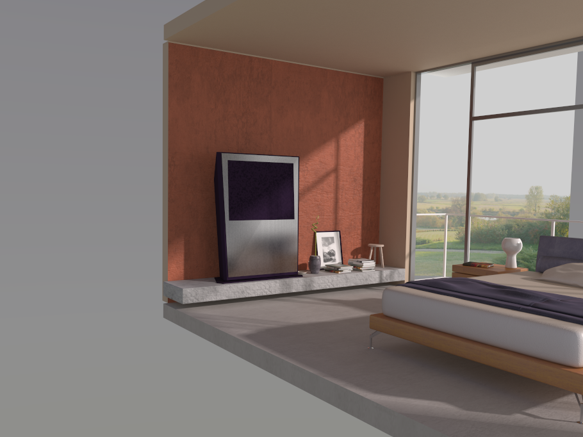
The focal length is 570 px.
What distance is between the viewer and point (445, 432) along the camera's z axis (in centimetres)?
336

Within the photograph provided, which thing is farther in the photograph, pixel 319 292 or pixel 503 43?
pixel 319 292

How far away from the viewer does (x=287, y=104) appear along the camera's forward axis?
7.80 meters

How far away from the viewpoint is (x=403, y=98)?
843 cm

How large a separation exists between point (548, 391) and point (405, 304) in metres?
1.25

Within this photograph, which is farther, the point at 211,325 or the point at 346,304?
the point at 346,304

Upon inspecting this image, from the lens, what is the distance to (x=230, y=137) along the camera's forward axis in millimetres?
7338

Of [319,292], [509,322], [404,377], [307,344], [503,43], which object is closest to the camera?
[509,322]

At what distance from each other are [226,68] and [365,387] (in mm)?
4647

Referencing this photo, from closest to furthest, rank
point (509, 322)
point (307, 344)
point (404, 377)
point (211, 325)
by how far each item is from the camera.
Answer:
point (509, 322) < point (404, 377) < point (307, 344) < point (211, 325)

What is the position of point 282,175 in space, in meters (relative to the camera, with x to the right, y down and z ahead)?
(-0.12, -0.56, 7.33)

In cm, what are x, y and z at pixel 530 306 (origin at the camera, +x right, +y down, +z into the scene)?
(178, 66, 422)

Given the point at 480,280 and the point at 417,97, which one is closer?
the point at 480,280

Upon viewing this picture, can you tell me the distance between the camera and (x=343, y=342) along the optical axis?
5.30 m

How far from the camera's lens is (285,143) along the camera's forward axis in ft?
25.6

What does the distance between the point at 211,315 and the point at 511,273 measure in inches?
129

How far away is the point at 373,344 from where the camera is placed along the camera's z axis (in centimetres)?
526

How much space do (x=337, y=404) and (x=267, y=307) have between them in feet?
9.04

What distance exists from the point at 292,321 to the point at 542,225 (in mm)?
21480

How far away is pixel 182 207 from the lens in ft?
23.0

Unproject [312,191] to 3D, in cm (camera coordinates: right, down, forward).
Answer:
(30, -39, 812)

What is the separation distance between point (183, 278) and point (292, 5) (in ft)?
11.5

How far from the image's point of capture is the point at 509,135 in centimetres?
2455
